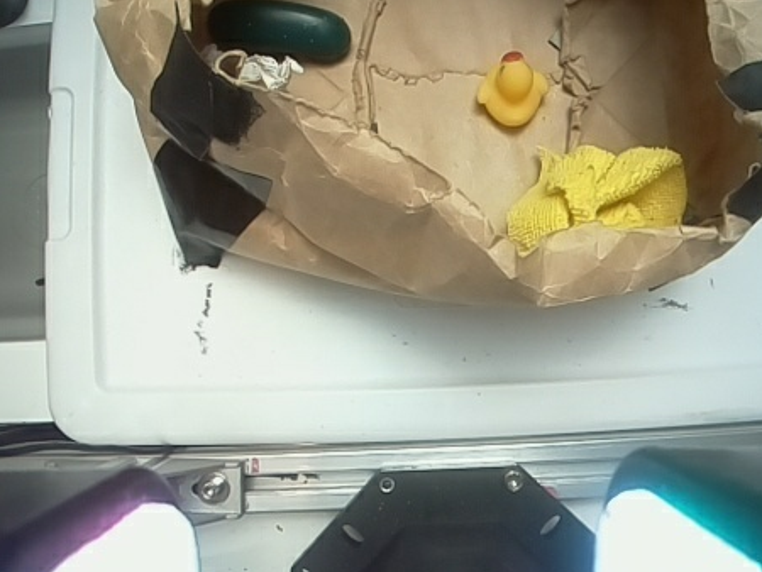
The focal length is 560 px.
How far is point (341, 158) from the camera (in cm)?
18.5
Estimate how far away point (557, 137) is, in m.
0.295
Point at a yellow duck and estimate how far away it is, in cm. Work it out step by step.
Pixel: (512, 92)
Endpoints: (491, 69), (534, 112)
Size in the image = √((534 - 491)² + (112 - 69)²) = 61 px
True size ≈ 3.1 cm
Distance = focal length × true size / size in the image = 560 × 3.1 / 61 = 28.5 cm
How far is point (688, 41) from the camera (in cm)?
27.1
